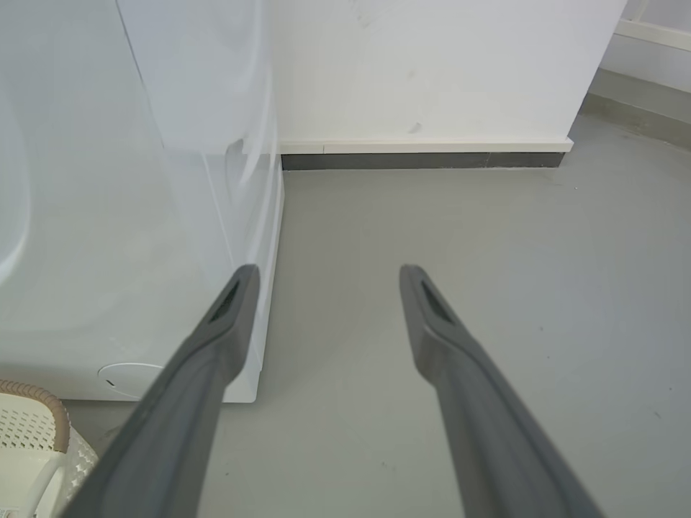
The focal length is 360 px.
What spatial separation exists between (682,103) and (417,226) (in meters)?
1.070

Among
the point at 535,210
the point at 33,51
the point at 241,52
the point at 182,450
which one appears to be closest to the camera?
the point at 182,450

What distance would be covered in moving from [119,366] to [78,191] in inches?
9.68

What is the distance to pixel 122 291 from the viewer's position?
0.284 meters

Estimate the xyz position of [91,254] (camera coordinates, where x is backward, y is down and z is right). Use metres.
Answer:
(-0.253, -0.004, -0.190)

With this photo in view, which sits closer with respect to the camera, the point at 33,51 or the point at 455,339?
the point at 455,339

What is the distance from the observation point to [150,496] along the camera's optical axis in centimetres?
5.3

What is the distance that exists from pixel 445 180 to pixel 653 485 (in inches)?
25.97

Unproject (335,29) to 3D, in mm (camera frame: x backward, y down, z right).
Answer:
(-698, -460, -19)

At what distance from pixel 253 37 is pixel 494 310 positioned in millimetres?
574

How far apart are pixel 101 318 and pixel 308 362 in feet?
0.978

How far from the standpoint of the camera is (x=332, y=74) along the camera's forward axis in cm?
75.6

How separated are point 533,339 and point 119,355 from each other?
22.58 inches

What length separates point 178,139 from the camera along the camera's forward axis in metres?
0.228

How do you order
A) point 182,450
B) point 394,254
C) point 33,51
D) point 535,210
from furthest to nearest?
point 535,210 → point 394,254 → point 33,51 → point 182,450

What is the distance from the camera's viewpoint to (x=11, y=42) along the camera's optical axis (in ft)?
0.496

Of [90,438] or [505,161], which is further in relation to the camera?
[505,161]

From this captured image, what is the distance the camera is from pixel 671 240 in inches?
29.46

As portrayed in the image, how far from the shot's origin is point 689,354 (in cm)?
55.6

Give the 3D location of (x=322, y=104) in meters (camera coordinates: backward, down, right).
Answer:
(-0.799, -0.351, -0.053)

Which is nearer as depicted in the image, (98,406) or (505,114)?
(98,406)

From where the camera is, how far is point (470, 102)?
80.0 centimetres

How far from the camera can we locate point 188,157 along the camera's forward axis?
0.244 meters
